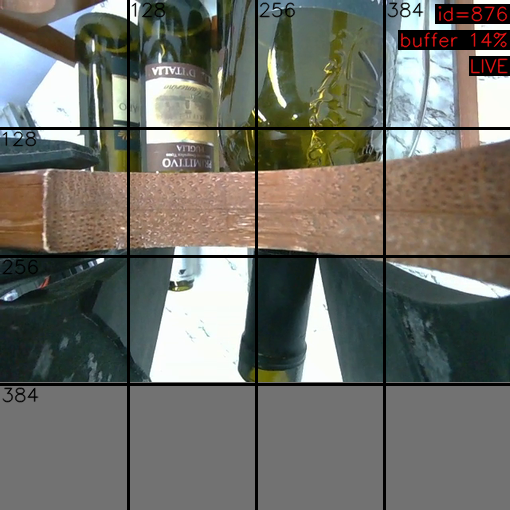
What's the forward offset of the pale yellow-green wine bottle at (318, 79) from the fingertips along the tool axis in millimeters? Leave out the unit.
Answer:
13
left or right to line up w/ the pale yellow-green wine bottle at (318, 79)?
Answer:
right
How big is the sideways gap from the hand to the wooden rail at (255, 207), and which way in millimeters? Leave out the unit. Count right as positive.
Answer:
+5
